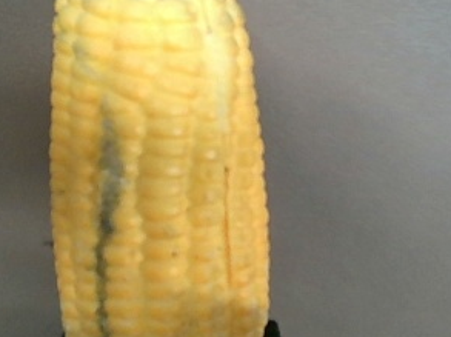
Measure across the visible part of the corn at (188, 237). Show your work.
Physical span ~ 4.6 cm
Edge pixels: (55, 243), (267, 234)
Span in pixels = sqrt((267 - 55)**2 + (243 - 234)**2) = 212 px
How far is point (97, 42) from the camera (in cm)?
11.1
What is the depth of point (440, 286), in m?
0.20
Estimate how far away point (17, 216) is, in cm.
16.3
